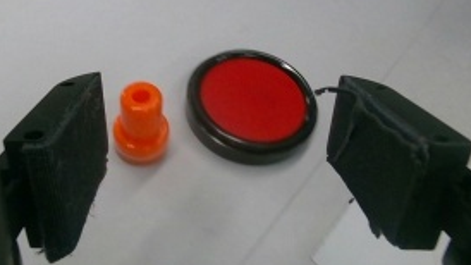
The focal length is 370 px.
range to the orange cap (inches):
6.4
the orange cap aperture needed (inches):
0.9
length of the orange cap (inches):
1.4
